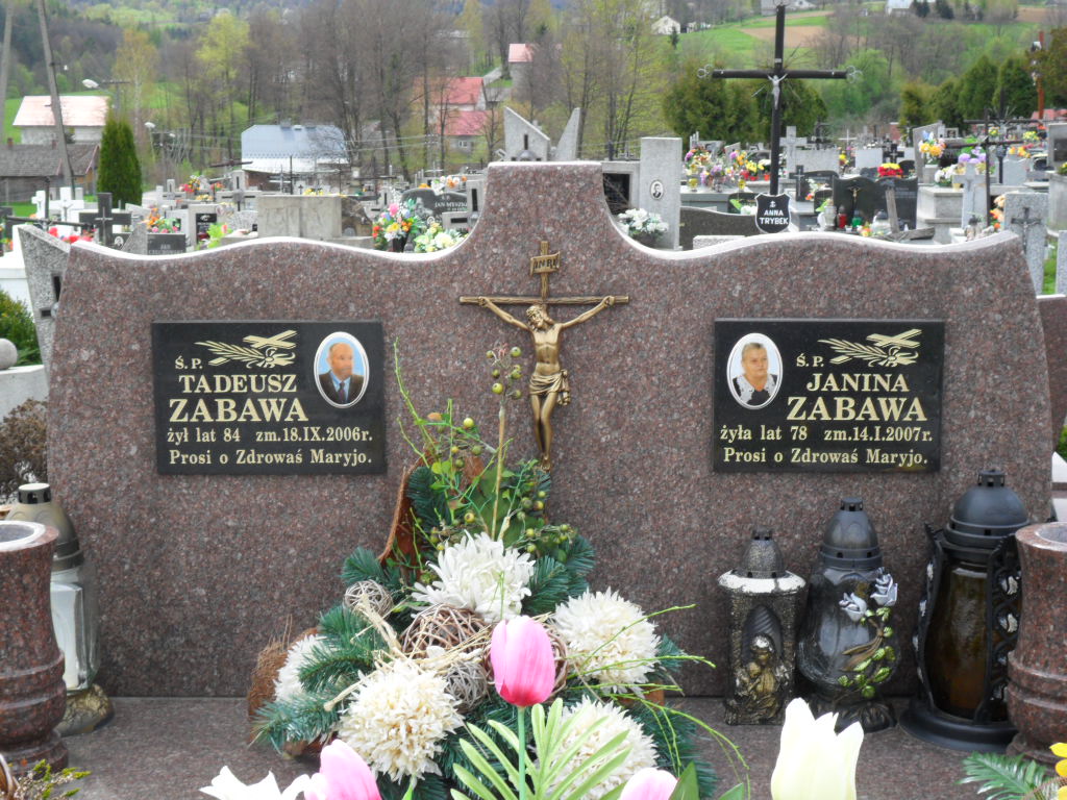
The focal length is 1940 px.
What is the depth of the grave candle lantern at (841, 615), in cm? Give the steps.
Edge pixels: (859, 499), (842, 724)
Physical size parallel to the image plane ≈ 29.1 cm
Apparent size = √((859 − 842)² + (724 − 499)²) = 226 px
Distance from the camera = focal length × physical size / apparent size = 1940 × 29.1 / 226 = 249.8 cm
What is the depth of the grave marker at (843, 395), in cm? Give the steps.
Edge pixels: (712, 395), (943, 395)
Physical size parallel to the image plane ≈ 33.0 cm
Apparent size = 943 − 712 = 231 px
Distance from the camera = focal length × physical size / apparent size = 1940 × 33.0 / 231 = 277.1 cm
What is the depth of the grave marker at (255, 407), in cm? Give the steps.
Edge pixels: (153, 398), (386, 398)
Physical size parallel to the image plane ≈ 33.0 cm
Apparent size = 386 − 153 = 233 px
Distance from the camera = focal length × physical size / apparent size = 1940 × 33.0 / 233 = 274.8 cm
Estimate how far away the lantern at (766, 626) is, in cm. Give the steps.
Edge pixels: (761, 528), (761, 724)
Physical size parallel to the image plane ≈ 25.4 cm
Apparent size = 724 − 528 = 196 px
Distance from the camera = focal length × physical size / apparent size = 1940 × 25.4 / 196 = 251.4 cm
